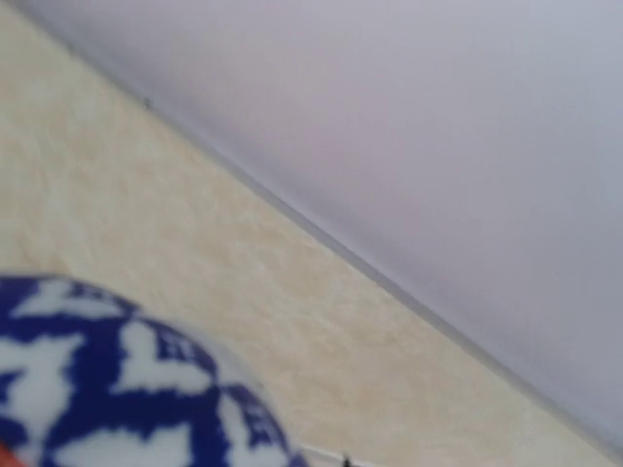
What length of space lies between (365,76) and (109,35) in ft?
0.91

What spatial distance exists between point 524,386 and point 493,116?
330 mm

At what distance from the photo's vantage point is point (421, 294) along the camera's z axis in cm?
54.7

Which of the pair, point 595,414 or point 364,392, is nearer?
point 364,392

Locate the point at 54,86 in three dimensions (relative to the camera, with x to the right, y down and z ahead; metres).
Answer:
(-0.236, -0.139, 0.427)

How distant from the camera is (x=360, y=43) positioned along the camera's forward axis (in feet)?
1.35

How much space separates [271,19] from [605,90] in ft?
0.96

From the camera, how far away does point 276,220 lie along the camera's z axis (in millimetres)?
487

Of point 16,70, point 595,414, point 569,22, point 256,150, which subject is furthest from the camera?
point 595,414

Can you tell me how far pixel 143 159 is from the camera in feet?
1.44

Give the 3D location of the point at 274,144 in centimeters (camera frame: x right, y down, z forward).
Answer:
(-3.3, -9.1, 50.0)

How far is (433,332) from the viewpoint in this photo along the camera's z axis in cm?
51.3

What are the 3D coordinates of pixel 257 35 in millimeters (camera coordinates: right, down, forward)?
(-45, -182, 436)

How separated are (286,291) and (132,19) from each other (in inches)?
12.35

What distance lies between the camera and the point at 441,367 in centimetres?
48.6

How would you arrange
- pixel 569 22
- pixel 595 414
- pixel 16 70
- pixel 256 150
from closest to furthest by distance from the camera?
1. pixel 569 22
2. pixel 16 70
3. pixel 256 150
4. pixel 595 414

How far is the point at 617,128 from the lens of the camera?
377mm

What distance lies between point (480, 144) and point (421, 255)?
0.469 feet

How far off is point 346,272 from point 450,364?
0.15m

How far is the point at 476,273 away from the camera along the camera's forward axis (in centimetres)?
51.1

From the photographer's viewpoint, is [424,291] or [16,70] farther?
[424,291]

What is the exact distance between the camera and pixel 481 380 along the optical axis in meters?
0.51
